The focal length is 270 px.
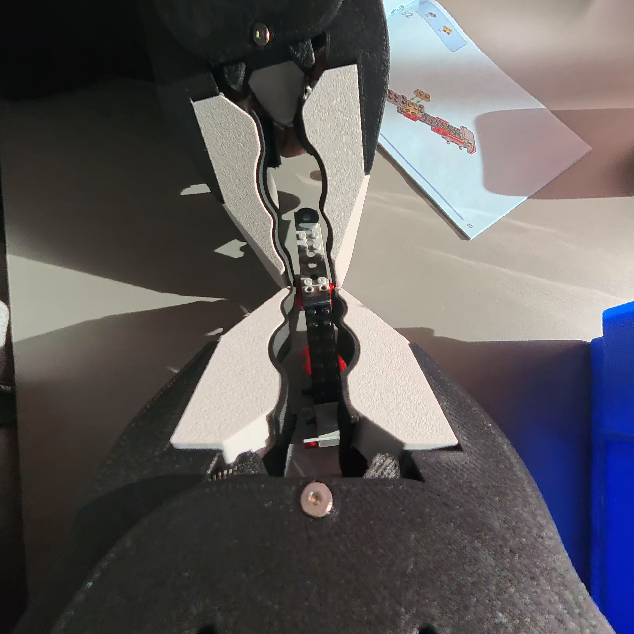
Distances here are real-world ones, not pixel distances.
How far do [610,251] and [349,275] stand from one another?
0.178m

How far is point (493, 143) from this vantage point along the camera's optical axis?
199 mm

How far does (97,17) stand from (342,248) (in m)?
0.234

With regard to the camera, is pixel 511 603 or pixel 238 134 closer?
pixel 511 603

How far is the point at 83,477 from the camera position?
145mm

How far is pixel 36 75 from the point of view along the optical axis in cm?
19.6

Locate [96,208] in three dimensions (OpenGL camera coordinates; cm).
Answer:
(-15.2, 7.5, -18.4)

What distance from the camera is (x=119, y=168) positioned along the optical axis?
19.1cm

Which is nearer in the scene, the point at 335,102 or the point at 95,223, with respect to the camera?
the point at 335,102

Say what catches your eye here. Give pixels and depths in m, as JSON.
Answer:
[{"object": "open instruction booklet", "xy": [480, 137], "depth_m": 0.200}]

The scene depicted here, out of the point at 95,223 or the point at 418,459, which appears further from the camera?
the point at 95,223

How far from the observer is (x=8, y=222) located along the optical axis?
0.180 meters

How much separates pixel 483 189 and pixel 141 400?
264 mm

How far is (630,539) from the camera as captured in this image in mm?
110

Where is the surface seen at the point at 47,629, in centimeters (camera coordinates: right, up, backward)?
(-3.9, -4.6, -3.9)

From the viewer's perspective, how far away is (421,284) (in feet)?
0.570

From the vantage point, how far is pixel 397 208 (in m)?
0.186

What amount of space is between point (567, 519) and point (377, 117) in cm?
22.4
